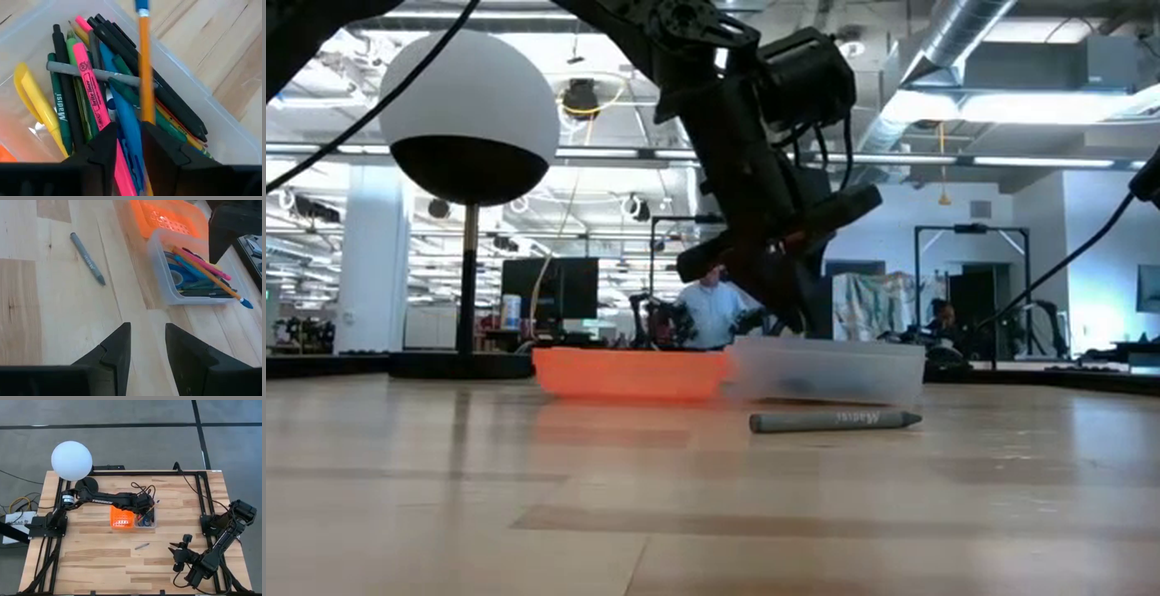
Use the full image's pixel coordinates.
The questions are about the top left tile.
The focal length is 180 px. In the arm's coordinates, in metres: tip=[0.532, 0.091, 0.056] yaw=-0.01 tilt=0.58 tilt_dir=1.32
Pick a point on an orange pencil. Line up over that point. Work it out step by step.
Orange pencil: pixel (145, 65)
Going straight down, the gripper lands at: (123, 131)
Error right in the image ≈ 0.013 m
Error up in the image ≈ 0.046 m
Image right, in the arm's axes = (cos(yaw), sin(yaw)) = (cos(-0.01), sin(-0.01)) = (1.000, -0.010)
Image up, in the arm's axes = (-sin(yaw), cos(yaw)) = (0.010, 1.000)
Move = error right × image right + error up × image up = 0.013 × (1.000, -0.010) + 0.046 × (0.010, 1.000) = (0.013, 0.046) m
New position = tip + move = (0.532, 0.091) + (0.013, 0.046) = (0.545, 0.137) m
Length of the move = √(0.013² + 0.046²) = 0.048 m
Lined up already (within 0.02 m)? 0.048 ≥ 0.02, so no
